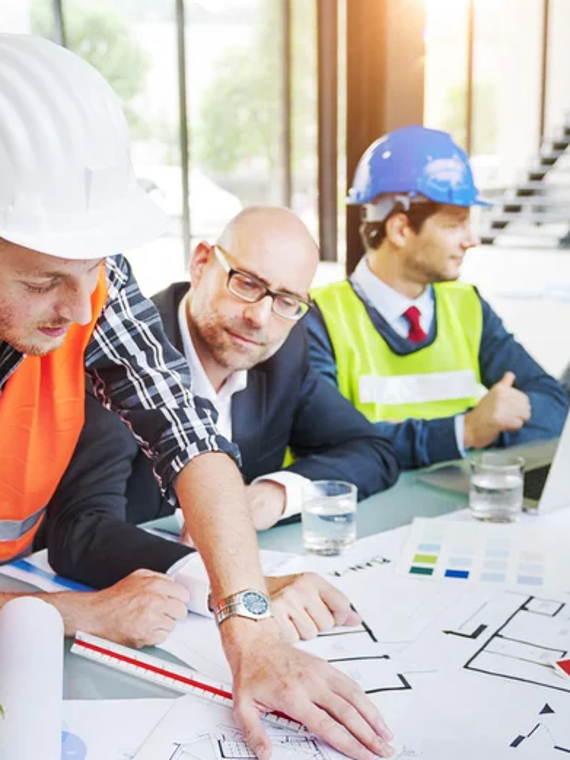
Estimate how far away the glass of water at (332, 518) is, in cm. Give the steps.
Edges: (328, 480), (328, 556)
Physical size: about 12.6 cm
Apparent size = 556 - 480 = 76 px
Focal length: about 1030 px
Distance from the camera = focal length * physical size / apparent size = 1030 * 12.6 / 76 = 170.8 cm
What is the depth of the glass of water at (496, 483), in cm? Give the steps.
Edges: (496, 453), (496, 522)
Physical size: about 12.4 cm
Apparent size = 522 - 453 = 69 px
Distance from the camera = focal length * physical size / apparent size = 1030 * 12.4 / 69 = 185.1 cm
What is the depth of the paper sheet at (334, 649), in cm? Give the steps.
Edges: (160, 649), (400, 665)
Physical size: about 30.9 cm
Apparent size = sqrt((400 - 160)^2 + (665 - 649)^2) = 241 px
Distance from the camera = focal length * physical size / apparent size = 1030 * 30.9 / 241 = 132.1 cm
